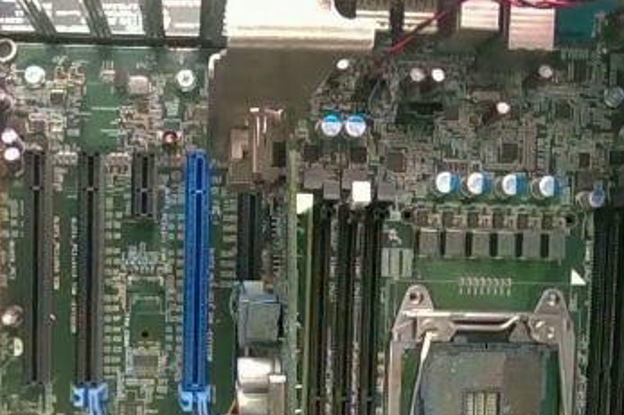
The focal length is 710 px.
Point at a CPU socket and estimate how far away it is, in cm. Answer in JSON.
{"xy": [481, 379], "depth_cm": 28.3}
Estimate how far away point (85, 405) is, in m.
0.270
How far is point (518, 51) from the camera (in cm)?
25.3
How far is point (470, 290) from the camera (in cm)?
28.2
